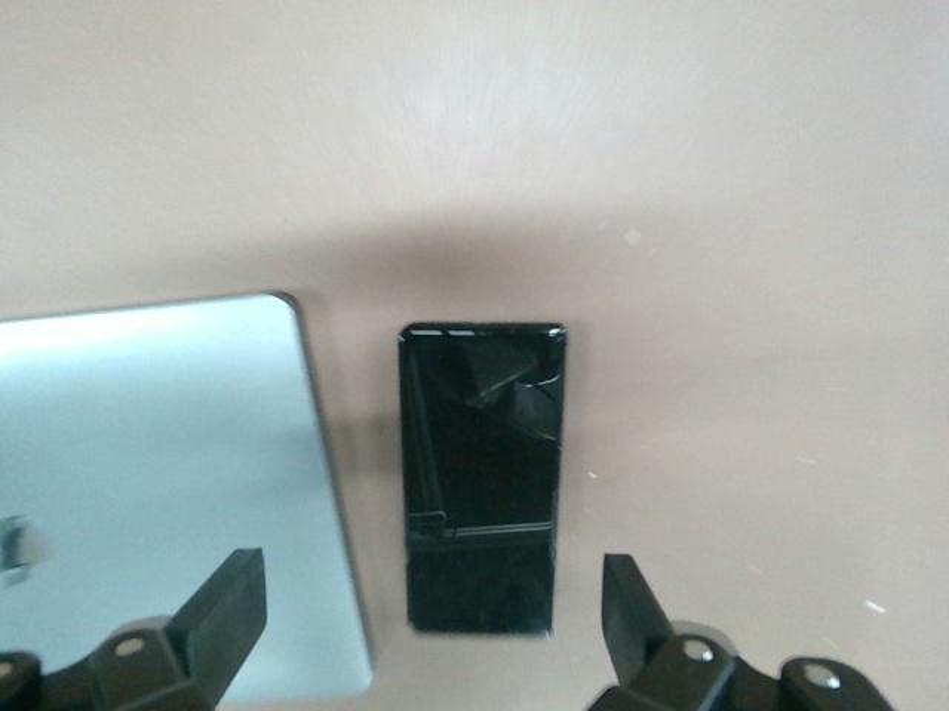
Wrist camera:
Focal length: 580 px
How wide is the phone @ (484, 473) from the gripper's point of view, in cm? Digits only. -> 6.8
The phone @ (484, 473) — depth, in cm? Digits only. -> 25.2
